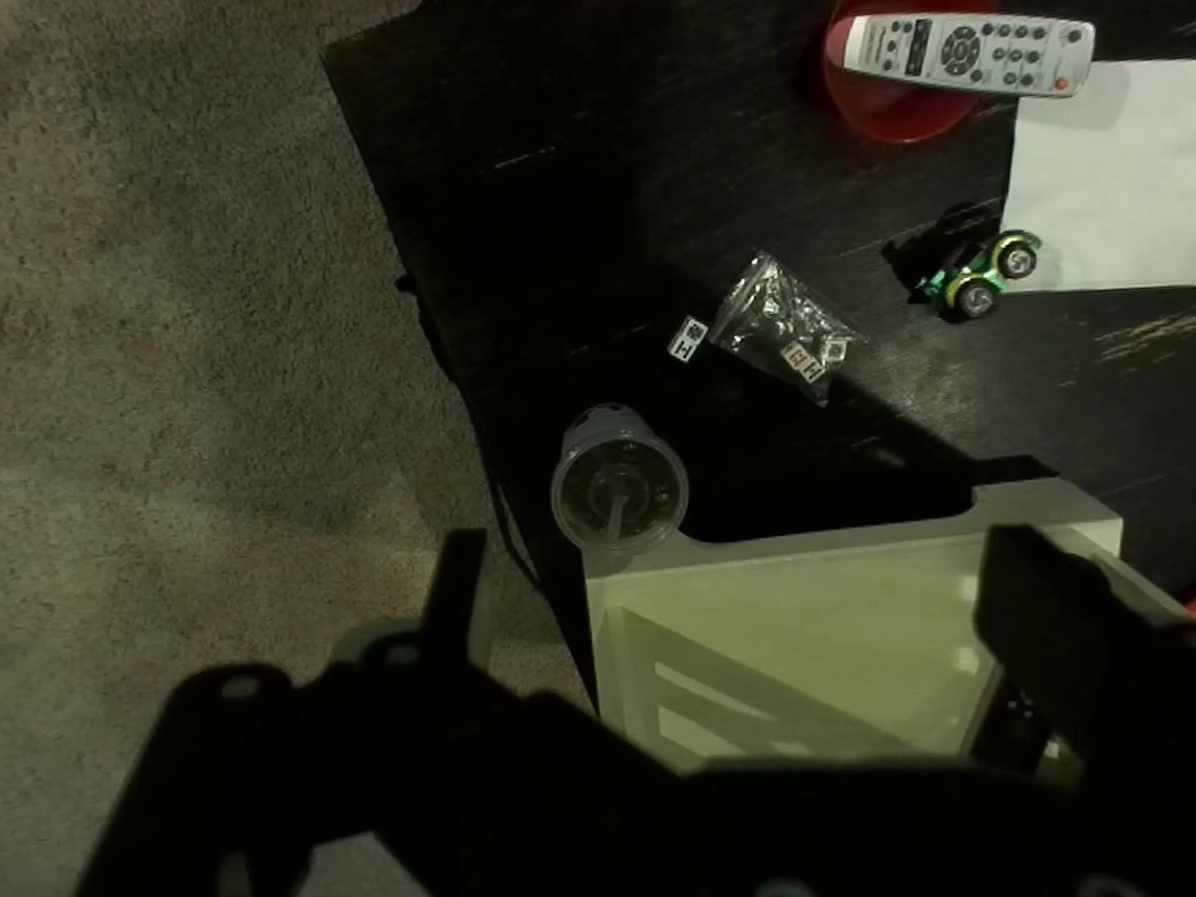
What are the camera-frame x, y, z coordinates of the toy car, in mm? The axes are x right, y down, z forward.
288, -121, 667
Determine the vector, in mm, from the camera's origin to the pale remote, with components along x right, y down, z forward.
263, -268, 609
